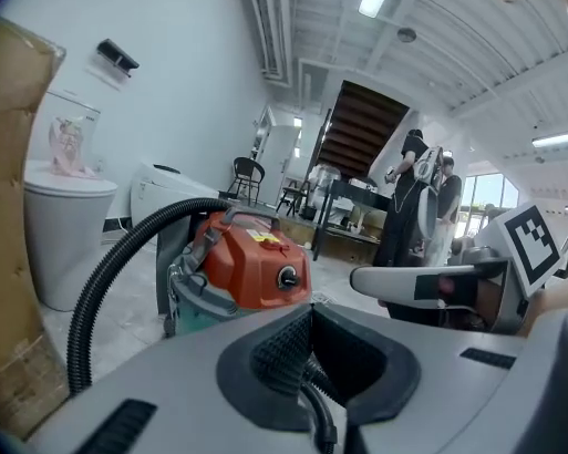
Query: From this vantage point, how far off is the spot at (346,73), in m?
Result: 1.845
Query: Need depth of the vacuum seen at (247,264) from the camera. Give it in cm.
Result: 25.9
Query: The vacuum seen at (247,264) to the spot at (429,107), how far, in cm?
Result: 329.1
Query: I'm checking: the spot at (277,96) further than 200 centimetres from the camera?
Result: yes
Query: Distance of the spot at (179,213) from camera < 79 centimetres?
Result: yes
